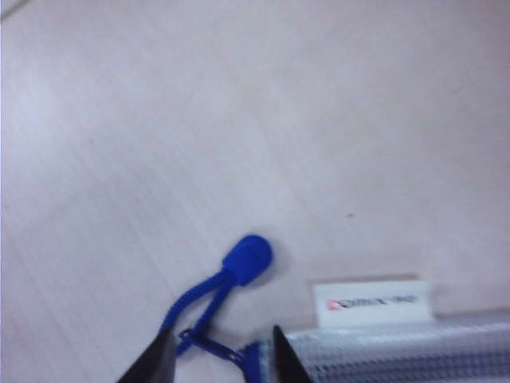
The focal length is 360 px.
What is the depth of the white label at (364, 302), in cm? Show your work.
Actual size ≈ 4.1 cm
Edges: (315, 306), (430, 298)
Size in pixels = √((430 − 315)² + (306 − 298)²) = 115 px
Depth = focal length × actual size ÷ size in pixels = 360 × 4.1 ÷ 115 = 12.8 cm
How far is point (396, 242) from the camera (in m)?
0.133
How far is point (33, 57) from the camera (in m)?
0.166
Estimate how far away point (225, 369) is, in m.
0.142
